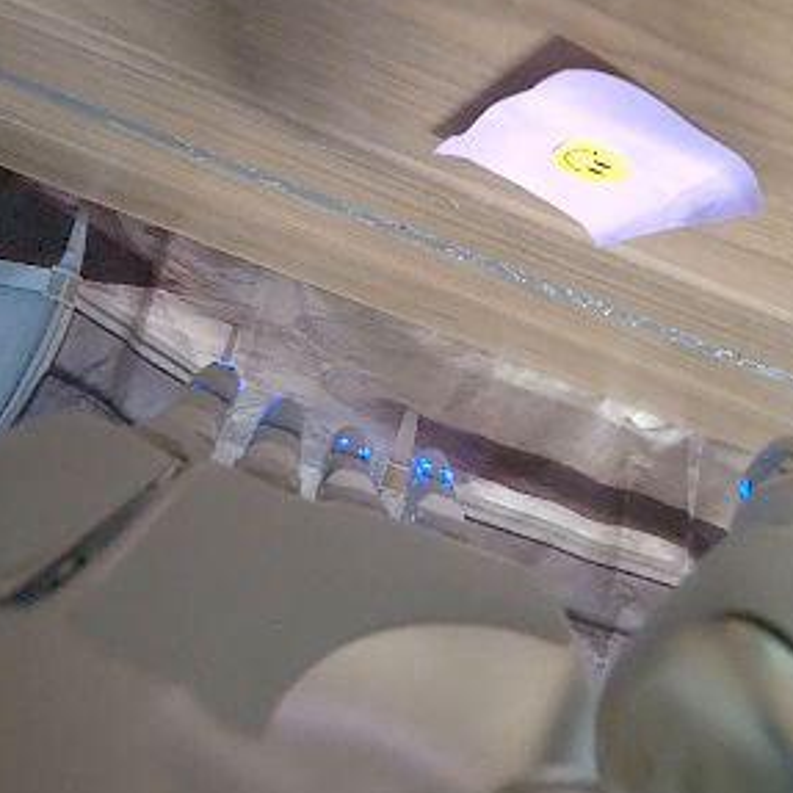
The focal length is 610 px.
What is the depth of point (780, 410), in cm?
41.5
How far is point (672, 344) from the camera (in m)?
0.35
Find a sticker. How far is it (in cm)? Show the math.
Location: (589, 161)
Opposite edges: (553, 157), (627, 167)
Size in the image = √((627 - 553)² + (167 - 157)²) = 75 px
Physical size ≈ 2.3 cm
Distance = focal length · physical size / size in the image = 610 · 2.3 / 75 = 18.7 cm
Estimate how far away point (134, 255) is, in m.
0.58
